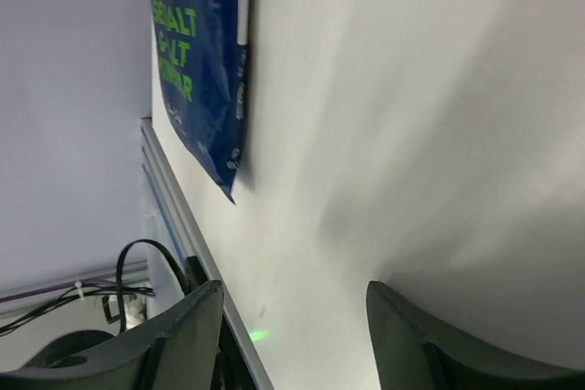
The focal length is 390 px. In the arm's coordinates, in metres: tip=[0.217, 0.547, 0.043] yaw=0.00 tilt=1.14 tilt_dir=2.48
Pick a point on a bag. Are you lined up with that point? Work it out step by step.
Bag: at (201, 33)
Where the gripper would land if lowered straight down: (352, 275)
Gap right in the picture ≈ -0.092 m
Gap up in the picture ≈ 0.108 m
Picture right, in the arm's axes = (cos(yaw), sin(yaw)) = (cos(0.00), sin(0.00)) = (1.000, 0.000)
Picture up, in the arm's axes = (-sin(yaw), cos(yaw)) = (0.000, 1.000)
Move = gap right * picture right + gap up * picture up = -0.092 * (1.000, 0.000) + 0.108 * (0.000, 1.000) = (-0.092, 0.108) m
New position = tip + move = (0.217, 0.547) + (-0.092, 0.108) = (0.125, 0.655) m
Length of the move = sqrt((-0.092)^2 + 0.108^2) = 0.142 m
Lined up (within 0.02 m)? 0.142 >= 0.02, so no
